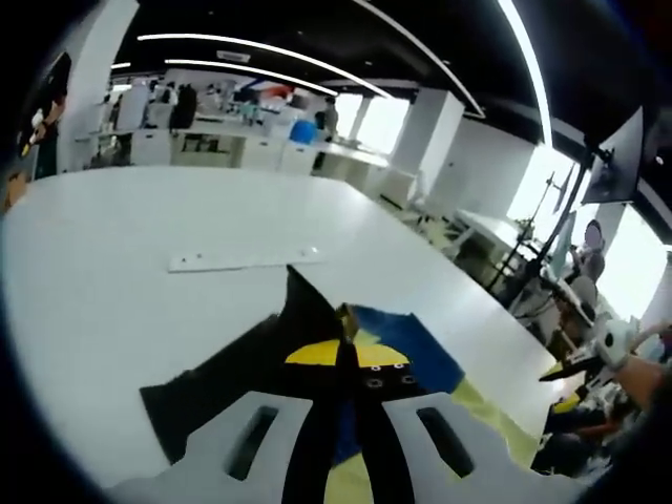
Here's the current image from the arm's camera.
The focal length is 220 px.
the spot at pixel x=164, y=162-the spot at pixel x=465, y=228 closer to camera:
The spot at pixel x=164, y=162
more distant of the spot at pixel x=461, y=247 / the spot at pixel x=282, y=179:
The spot at pixel x=461, y=247
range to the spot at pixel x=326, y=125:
3.60 m
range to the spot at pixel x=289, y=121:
2.00 m
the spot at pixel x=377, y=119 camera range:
4.98 m
